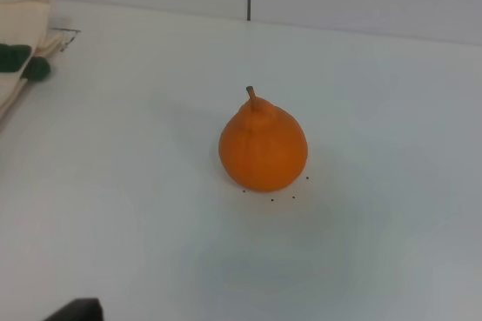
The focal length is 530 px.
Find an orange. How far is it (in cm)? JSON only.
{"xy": [262, 150], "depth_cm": 45.6}
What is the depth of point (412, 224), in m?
0.48
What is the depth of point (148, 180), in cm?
50.5
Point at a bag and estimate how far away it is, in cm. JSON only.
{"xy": [22, 28], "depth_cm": 61.8}
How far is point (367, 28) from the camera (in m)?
0.69
